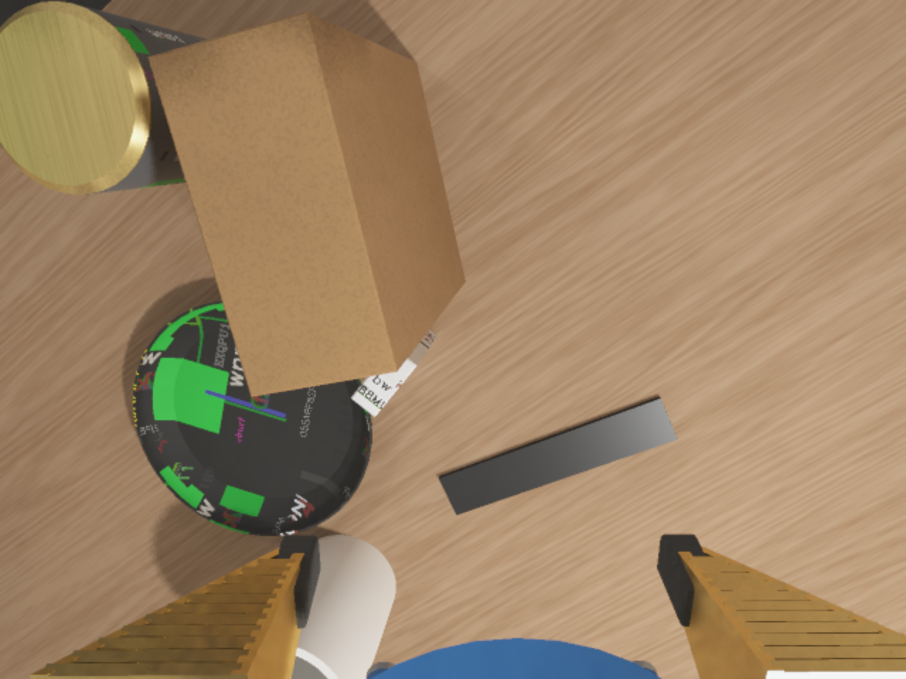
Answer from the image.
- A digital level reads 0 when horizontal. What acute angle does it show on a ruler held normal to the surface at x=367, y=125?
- 0°
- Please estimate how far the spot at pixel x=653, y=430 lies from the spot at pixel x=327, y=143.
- 0.251 metres
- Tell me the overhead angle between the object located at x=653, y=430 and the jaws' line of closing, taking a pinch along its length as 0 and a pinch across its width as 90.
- 25°
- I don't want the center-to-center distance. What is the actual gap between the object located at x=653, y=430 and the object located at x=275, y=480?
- 0.043 metres
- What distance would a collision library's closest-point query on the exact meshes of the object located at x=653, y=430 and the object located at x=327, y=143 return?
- 0.100 metres
